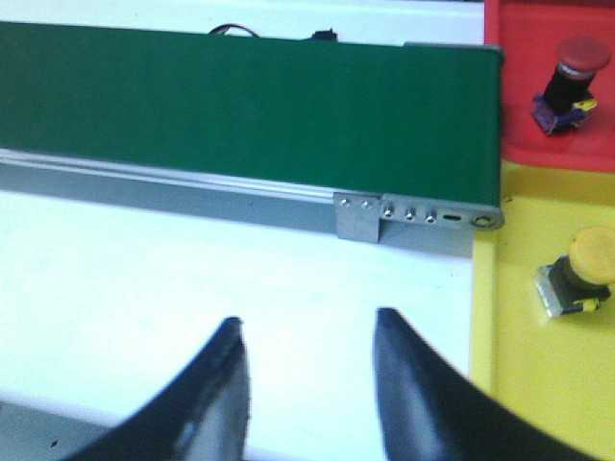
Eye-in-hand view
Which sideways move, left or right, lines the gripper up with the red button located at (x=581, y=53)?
Right
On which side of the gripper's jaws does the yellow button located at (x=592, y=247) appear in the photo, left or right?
Right
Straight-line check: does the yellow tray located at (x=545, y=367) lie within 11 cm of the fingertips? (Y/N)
N
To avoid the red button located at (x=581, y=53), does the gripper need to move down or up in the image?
Down
